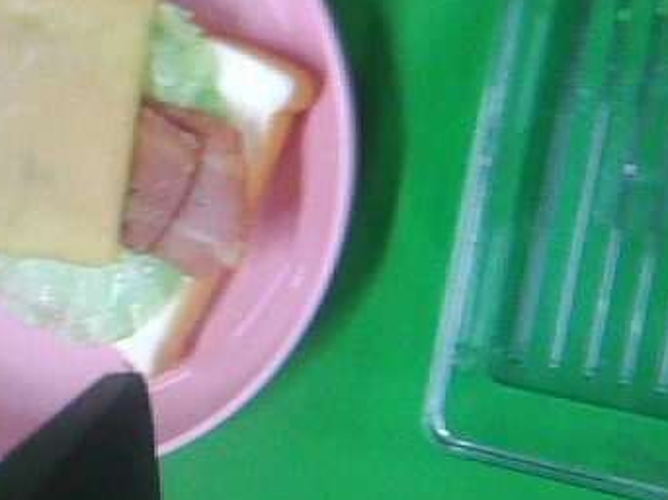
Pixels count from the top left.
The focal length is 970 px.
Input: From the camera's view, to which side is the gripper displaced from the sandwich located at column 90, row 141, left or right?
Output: right
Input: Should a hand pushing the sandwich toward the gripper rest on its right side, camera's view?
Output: no
